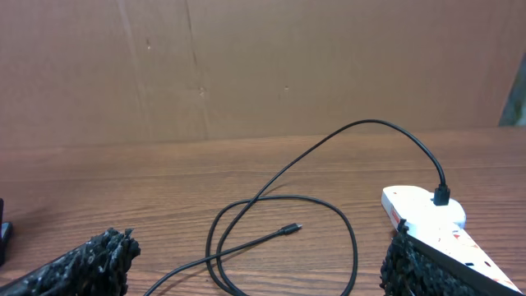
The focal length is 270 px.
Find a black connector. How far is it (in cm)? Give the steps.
Pixel: (440, 200)
Endpoints: (441, 184), (441, 205)
Size in pixels = 205 - 184 = 21 px
Physical size: about 2.3 cm
Depth = focal length * physical size / size in pixels = 270 * 2.3 / 21 = 29.6 cm
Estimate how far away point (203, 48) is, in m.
0.57
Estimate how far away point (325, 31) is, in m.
0.54
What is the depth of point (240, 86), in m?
0.60
